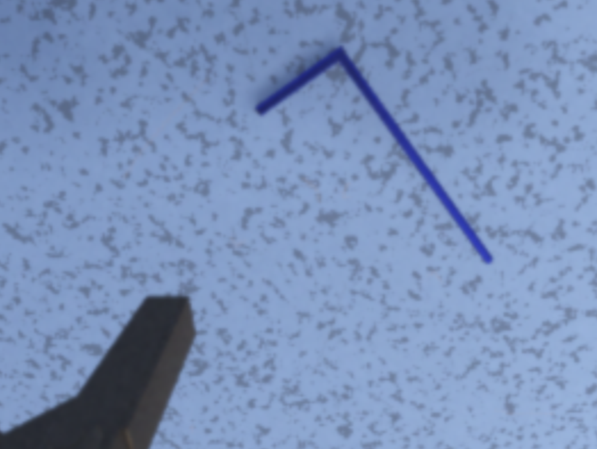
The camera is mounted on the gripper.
[request] The hex key relative to the end effector axis, up/down, as seen from the wrist camera? Reply in plain English.
[reply] Around 2.2 cm up, I think.
[request] Left/right offset of the hex key with respect to the end effector? Reply in plain English.
[reply] Probably 0.7 cm left.
[request] In gripper-forward terms, how far away is the hex key from the tips? Reply in plain English.
[reply] Approx. 5.1 cm.
